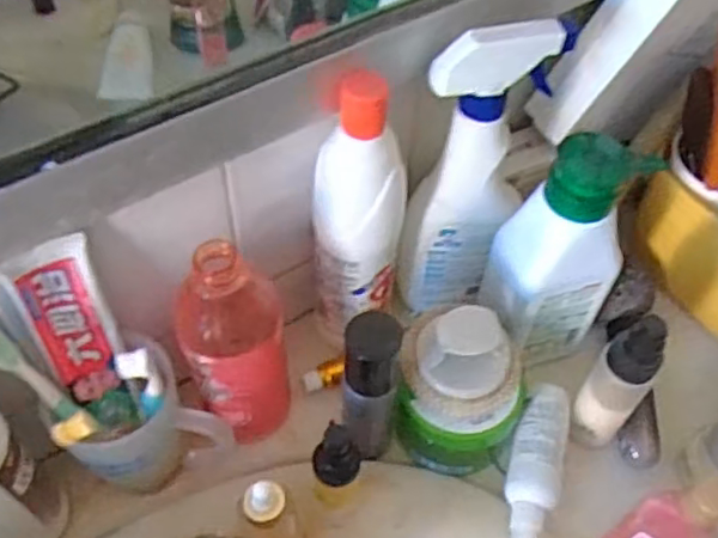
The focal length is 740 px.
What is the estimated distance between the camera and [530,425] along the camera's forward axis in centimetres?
52.2

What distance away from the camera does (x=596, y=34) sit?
513 mm

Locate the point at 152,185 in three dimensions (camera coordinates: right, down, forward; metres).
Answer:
(-0.108, -0.043, 0.383)

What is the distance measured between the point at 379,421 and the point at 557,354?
6.51 inches

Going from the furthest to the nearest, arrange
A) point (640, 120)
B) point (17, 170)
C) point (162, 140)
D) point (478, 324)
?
point (640, 120), point (478, 324), point (162, 140), point (17, 170)

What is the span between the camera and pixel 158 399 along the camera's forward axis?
432mm

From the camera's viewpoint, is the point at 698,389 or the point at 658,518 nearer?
the point at 658,518

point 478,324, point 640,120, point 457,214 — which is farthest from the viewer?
point 640,120

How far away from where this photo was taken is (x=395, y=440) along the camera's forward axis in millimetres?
544

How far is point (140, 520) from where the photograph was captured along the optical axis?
50.9 cm

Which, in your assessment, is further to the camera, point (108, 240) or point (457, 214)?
point (457, 214)

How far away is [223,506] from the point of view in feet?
1.633

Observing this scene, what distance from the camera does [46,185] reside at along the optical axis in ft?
1.111

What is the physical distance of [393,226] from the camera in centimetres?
47.5

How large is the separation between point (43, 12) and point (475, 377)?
609 mm

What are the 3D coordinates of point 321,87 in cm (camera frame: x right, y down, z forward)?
(-2.1, -10.0, 40.4)

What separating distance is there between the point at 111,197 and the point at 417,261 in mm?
254

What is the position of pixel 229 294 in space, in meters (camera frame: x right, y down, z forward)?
(-0.075, 0.015, 0.422)

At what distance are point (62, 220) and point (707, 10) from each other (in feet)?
1.429

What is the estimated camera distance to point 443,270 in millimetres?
561

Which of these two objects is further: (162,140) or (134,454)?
(134,454)

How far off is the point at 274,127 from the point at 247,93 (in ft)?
0.099
